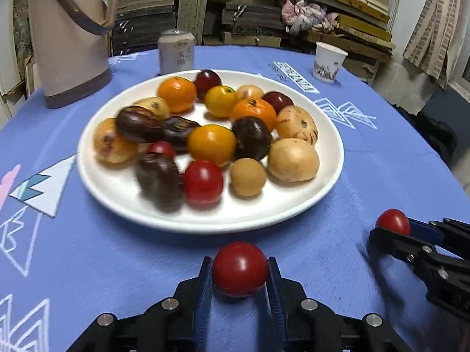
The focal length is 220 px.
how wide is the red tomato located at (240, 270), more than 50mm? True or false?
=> False
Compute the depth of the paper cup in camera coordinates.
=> 359mm
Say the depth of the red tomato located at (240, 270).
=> 108mm
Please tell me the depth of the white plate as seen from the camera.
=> 152mm
